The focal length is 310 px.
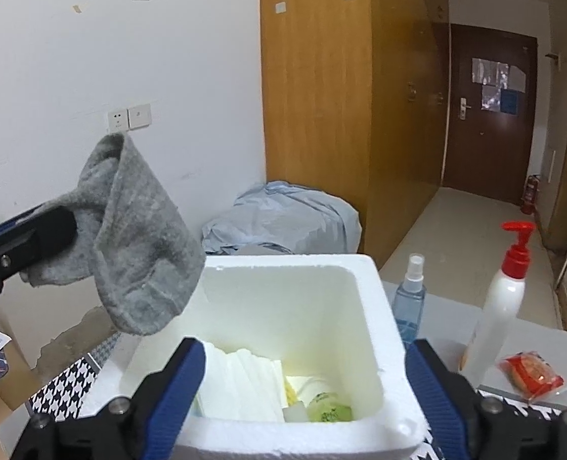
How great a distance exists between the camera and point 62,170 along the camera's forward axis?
0.82 meters

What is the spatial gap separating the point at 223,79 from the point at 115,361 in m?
1.37

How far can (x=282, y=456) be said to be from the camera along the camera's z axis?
10.7 centimetres

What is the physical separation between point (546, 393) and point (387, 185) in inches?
57.60

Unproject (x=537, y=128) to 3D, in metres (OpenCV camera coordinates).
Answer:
(2.740, -1.224, 2.424)

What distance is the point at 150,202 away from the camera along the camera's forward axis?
5.46 inches

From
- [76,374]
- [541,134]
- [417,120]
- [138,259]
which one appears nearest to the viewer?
[138,259]

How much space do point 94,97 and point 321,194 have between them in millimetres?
1079

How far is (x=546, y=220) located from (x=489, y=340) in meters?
2.81

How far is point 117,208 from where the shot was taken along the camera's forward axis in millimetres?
124

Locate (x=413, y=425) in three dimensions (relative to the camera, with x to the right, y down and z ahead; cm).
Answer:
(5.9, 8.8, 11.1)

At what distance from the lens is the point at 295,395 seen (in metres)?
0.27

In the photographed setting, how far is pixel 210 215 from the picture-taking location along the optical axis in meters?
1.42

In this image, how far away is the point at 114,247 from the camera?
0.13 m

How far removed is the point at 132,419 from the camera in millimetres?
67

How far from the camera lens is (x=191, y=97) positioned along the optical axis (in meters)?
1.17

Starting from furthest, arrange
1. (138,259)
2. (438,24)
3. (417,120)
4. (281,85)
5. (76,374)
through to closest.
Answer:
(438,24) > (417,120) > (281,85) > (76,374) > (138,259)

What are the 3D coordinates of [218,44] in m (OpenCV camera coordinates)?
(-0.300, -0.835, 1.185)

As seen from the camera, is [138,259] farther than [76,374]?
No

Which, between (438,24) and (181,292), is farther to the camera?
(438,24)

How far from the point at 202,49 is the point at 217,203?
0.72m

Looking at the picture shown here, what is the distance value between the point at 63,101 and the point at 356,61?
44.46 inches

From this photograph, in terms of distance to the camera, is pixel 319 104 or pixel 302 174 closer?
pixel 319 104
